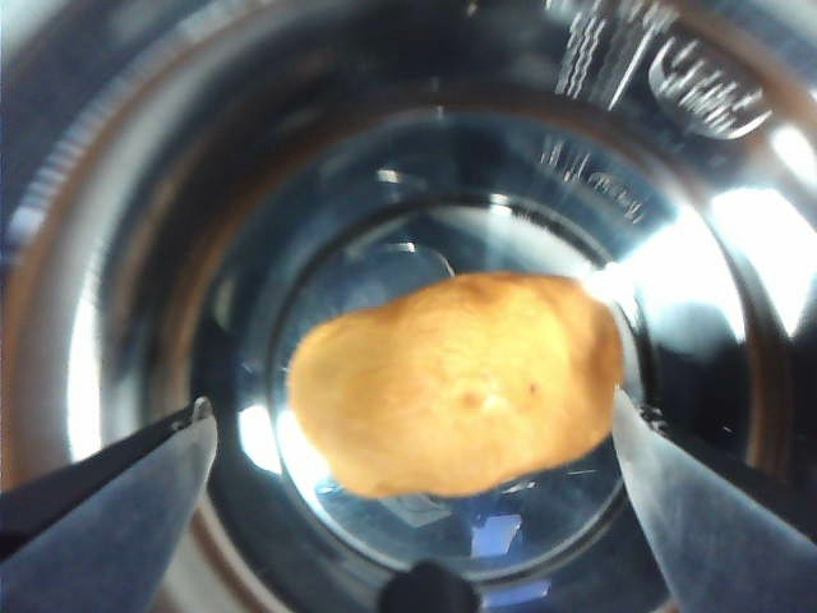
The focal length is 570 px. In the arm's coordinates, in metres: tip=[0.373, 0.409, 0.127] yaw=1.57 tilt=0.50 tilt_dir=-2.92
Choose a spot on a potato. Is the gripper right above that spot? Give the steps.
Potato: pixel (458, 382)
Spot straight below the gripper: (421, 413)
Offset right in the picture ~ 0.009 m
Offset up in the picture ~ 0.008 m
Picture right, in the arm's axes = (cos(yaw), sin(yaw)) = (cos(1.57), sin(1.57)) = (0.001, 1.000)
Picture up, in the arm's axes = (-sin(yaw), cos(yaw)) = (-1.000, 0.001)
Move = offset right * picture right + offset up * picture up = 0.009 * (0.001, 1.000) + 0.008 * (-1.000, 0.001) = (-0.008, 0.009) m
Target = tip + move = (0.373, 0.409) + (-0.008, 0.009) = (0.365, 0.418) m
Length of the move = sqrt((-0.008)**2 + 0.009**2) = 0.012 m
Lined up (within 0.02 m)? 0.012 < 0.02, so yes
